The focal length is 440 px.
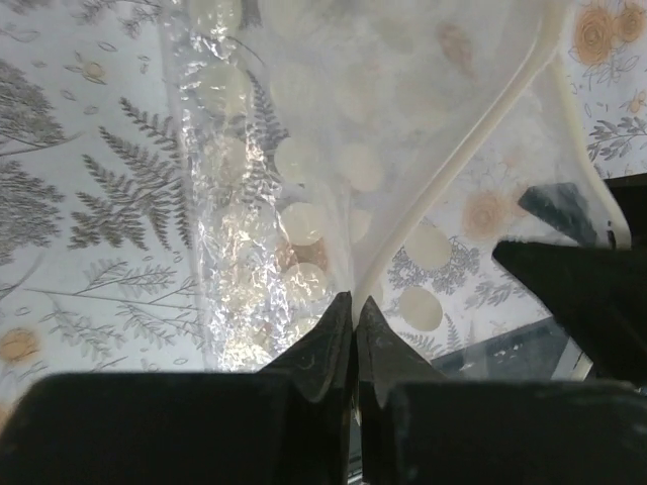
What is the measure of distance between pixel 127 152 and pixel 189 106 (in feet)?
0.143

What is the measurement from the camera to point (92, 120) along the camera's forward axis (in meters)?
0.250

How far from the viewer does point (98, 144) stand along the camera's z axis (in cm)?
25.3

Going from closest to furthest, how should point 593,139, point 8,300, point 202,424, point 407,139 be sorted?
point 202,424 → point 8,300 → point 407,139 → point 593,139

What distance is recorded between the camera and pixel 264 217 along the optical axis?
288 millimetres

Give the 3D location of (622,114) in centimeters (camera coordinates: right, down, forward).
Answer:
(26.1, -11.2, 35.7)

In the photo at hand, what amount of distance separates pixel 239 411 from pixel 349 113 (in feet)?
0.918

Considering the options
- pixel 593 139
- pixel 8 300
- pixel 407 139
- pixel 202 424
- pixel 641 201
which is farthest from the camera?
pixel 593 139

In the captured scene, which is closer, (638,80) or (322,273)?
(322,273)

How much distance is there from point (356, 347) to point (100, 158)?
21.7cm

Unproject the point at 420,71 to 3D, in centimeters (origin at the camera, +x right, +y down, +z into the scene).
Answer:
(6.7, -11.9, 29.7)

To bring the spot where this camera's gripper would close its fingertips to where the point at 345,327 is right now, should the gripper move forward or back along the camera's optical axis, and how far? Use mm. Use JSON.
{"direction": "back", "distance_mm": 40}

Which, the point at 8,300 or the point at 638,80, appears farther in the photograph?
the point at 638,80

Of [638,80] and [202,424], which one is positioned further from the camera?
[638,80]

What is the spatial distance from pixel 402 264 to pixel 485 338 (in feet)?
0.365

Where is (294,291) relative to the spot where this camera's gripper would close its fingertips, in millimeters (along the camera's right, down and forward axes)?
(-30, 14, 155)

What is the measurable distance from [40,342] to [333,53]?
0.249 m

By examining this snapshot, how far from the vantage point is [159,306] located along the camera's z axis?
28.1 centimetres

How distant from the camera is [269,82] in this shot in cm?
27.2

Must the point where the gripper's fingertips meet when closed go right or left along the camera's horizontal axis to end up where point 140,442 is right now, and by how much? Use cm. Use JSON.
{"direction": "left", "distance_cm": 2.4}

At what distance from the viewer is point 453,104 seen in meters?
0.303

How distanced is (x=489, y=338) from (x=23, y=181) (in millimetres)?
347

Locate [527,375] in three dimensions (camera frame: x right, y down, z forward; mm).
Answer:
(189, 123, 385)

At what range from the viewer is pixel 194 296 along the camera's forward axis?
28.6 cm

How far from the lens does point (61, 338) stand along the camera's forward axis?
26.8 centimetres

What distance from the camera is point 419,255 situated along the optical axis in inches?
12.91

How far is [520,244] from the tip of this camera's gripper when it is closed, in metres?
0.083
